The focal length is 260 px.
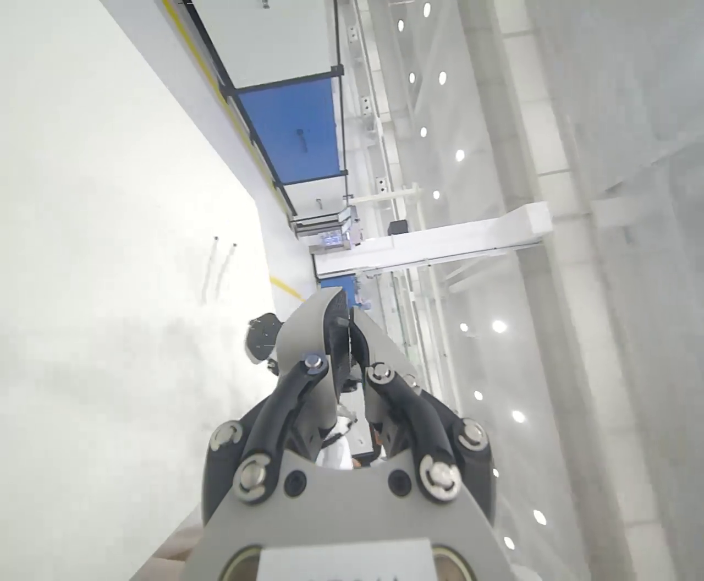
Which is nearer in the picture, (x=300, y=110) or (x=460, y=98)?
(x=300, y=110)

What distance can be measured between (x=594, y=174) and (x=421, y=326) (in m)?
3.460

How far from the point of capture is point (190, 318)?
13.22 inches

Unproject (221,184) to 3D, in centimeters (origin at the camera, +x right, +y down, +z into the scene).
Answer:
(-25.6, -24.5, 49.5)

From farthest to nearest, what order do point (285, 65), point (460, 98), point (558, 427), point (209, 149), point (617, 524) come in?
1. point (460, 98)
2. point (558, 427)
3. point (617, 524)
4. point (285, 65)
5. point (209, 149)

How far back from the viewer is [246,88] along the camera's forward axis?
1839mm

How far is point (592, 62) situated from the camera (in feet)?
7.459

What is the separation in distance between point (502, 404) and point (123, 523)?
497.7cm

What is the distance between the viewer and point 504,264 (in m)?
3.625

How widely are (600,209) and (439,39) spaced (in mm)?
3756

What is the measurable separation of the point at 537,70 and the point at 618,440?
4.152 metres

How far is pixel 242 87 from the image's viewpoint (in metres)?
1.825

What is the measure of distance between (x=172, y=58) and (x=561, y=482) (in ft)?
18.222

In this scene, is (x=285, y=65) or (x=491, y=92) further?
(x=491, y=92)

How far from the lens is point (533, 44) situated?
2809 mm

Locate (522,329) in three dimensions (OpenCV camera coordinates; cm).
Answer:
(245.6, 31.5, 348.3)

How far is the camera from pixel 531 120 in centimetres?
280.6

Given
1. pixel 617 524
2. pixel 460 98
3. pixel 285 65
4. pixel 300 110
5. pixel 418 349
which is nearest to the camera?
pixel 285 65

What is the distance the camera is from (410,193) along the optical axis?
504.7 cm

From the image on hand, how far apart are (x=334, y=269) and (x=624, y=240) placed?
354.3cm

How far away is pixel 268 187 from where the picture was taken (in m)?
2.710

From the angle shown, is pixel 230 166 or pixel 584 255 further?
pixel 584 255

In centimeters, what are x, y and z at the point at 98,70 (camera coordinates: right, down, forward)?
(-25.7, -24.3, 24.2)
